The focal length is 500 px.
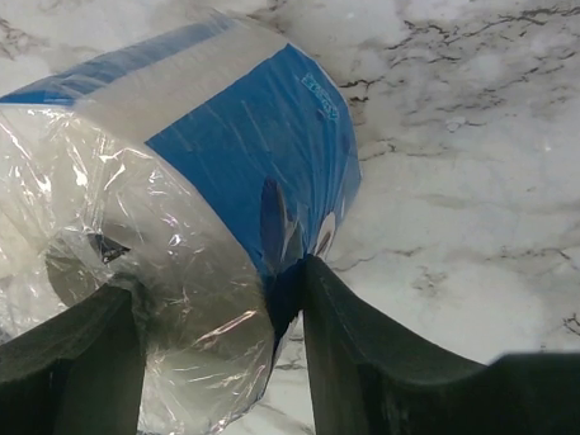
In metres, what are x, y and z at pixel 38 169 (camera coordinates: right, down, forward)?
(-0.061, -0.012, 0.117)

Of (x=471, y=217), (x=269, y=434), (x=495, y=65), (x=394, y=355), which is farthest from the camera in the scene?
(x=269, y=434)

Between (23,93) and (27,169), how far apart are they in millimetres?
18

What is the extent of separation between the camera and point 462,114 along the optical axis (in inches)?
7.57

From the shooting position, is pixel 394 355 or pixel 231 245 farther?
pixel 231 245

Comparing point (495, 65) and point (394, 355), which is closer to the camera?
point (394, 355)

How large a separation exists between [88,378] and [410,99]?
0.158 meters

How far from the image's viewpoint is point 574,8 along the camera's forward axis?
0.166 metres

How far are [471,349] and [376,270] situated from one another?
0.191 feet

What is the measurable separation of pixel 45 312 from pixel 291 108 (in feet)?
0.310

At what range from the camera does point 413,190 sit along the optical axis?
213mm

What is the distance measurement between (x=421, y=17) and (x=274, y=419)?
0.797 ft

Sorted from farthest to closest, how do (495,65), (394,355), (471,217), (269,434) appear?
(269,434), (471,217), (495,65), (394,355)

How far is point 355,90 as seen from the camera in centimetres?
20.0

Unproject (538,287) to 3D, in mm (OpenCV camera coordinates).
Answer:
(103, 29, 216)

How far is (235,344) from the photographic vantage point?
0.406 ft

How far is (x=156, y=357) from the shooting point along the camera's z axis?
0.131 m

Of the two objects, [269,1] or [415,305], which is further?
[415,305]

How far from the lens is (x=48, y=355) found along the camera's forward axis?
7.6 cm

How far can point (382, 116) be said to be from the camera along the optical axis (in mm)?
201

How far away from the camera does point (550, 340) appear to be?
227 mm

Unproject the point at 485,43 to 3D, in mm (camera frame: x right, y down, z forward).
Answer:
(68, -61, 178)
